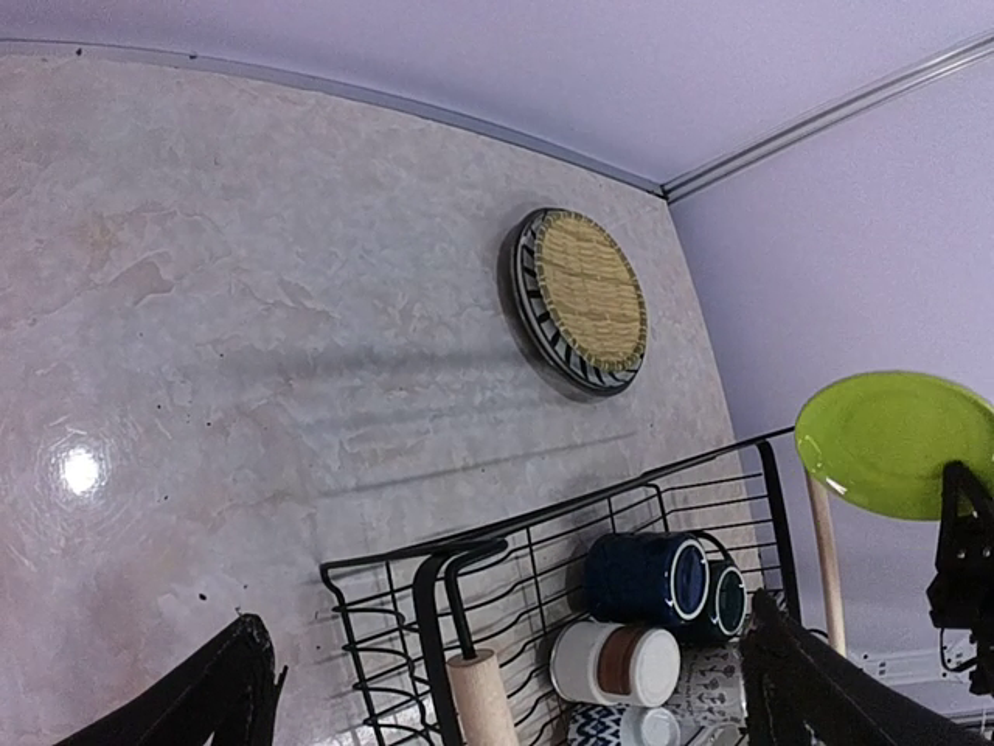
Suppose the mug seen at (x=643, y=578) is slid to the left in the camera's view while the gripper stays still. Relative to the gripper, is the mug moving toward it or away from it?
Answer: toward it
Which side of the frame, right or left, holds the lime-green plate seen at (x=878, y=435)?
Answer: right
